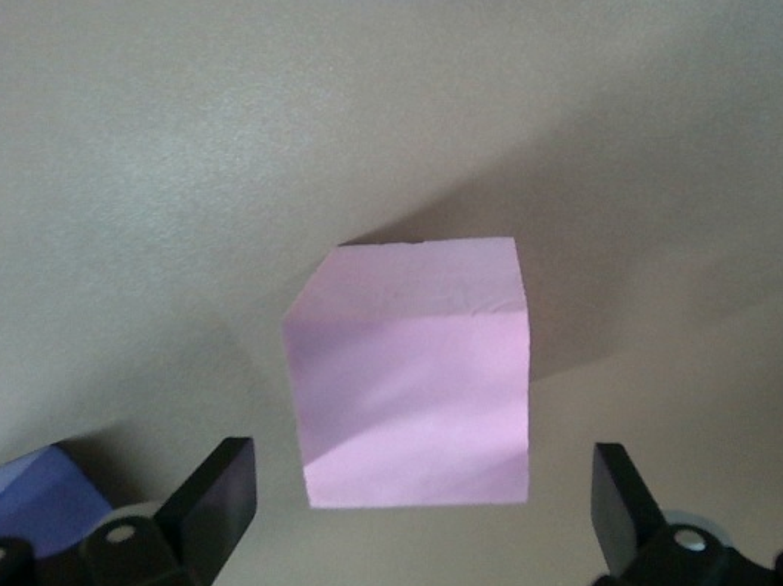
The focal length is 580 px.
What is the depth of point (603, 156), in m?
0.190
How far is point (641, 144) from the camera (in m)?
0.188
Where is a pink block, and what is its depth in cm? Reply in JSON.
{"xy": [404, 333], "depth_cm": 14.2}
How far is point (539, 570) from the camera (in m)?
0.242
